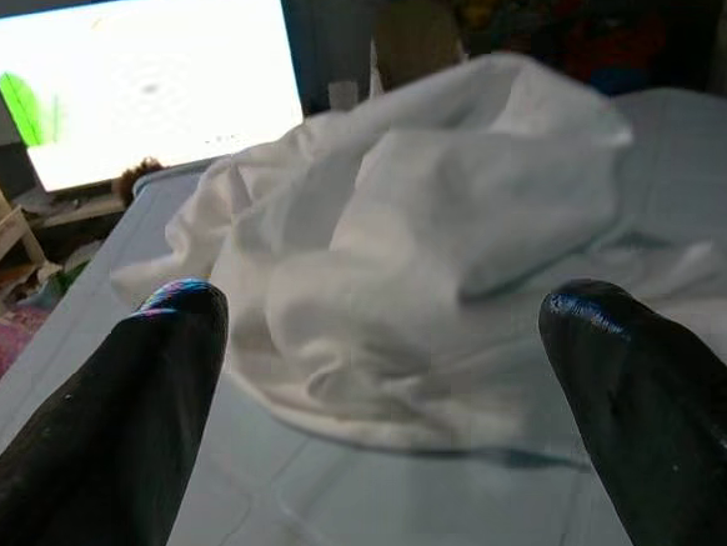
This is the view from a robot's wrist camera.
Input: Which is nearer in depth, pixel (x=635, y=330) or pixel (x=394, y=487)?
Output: Pixel (x=635, y=330)
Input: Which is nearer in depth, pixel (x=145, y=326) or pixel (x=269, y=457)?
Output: Pixel (x=145, y=326)
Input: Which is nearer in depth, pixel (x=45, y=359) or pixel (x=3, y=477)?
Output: Pixel (x=3, y=477)
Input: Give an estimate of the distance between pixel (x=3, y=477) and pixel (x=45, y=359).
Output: Around 12.2 in
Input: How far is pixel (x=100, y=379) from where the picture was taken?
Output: Around 2.6 in
